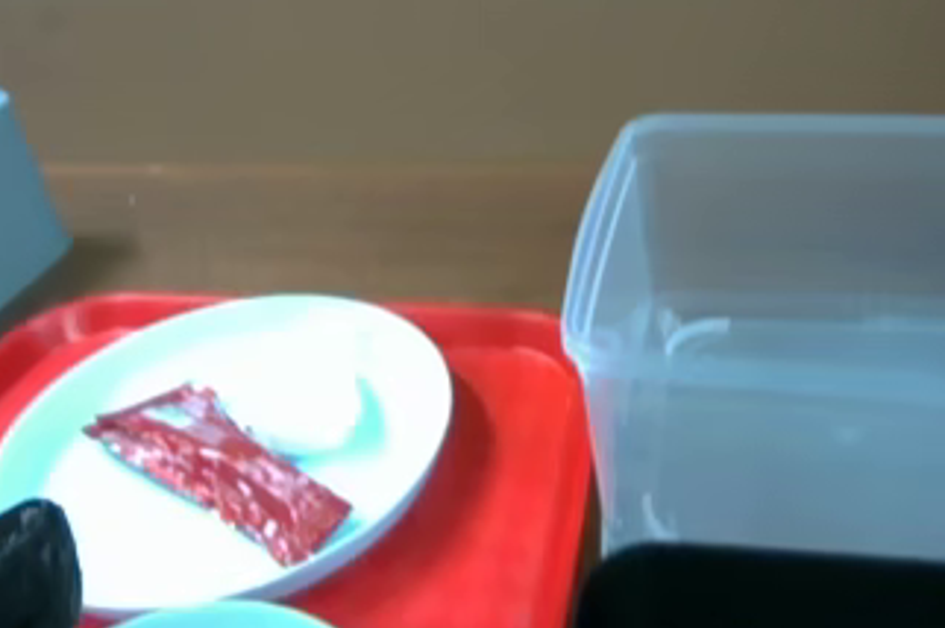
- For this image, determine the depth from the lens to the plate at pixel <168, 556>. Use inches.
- Estimated at 13.6 inches.
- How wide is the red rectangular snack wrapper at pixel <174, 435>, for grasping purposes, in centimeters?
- The red rectangular snack wrapper at pixel <174, 435>: about 3.2 centimeters.
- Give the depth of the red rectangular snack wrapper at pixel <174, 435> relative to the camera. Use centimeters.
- That's 39.0 centimeters.
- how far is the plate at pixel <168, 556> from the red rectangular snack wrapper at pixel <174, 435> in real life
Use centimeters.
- That's roughly 5.7 centimeters.
